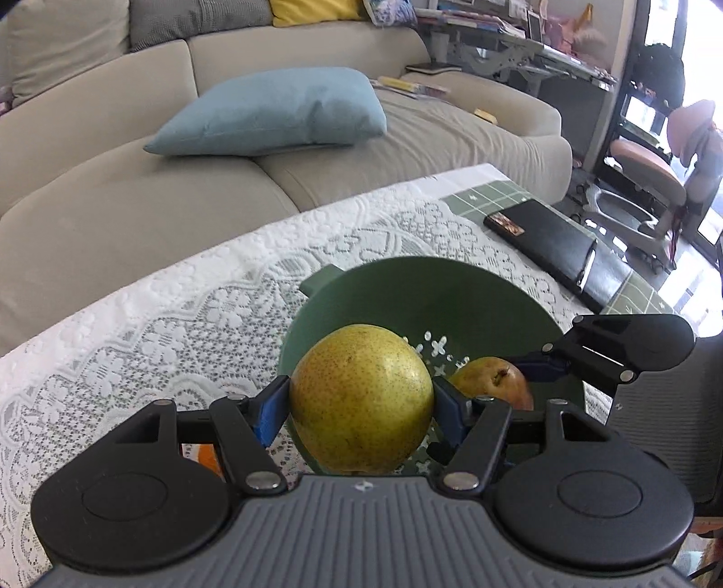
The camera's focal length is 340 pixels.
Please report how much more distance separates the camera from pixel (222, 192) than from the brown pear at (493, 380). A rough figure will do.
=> 32 centimeters
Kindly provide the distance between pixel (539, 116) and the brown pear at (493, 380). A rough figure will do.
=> 109 centimeters
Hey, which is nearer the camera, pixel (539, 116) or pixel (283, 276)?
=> pixel (283, 276)
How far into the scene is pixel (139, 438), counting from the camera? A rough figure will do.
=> 7 centimeters
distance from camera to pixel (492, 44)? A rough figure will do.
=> 102 centimeters
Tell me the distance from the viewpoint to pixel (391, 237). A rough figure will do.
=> 41 centimeters
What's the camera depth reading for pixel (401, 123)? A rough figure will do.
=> 69 centimeters
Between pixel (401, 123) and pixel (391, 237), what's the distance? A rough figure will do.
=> 43 centimeters
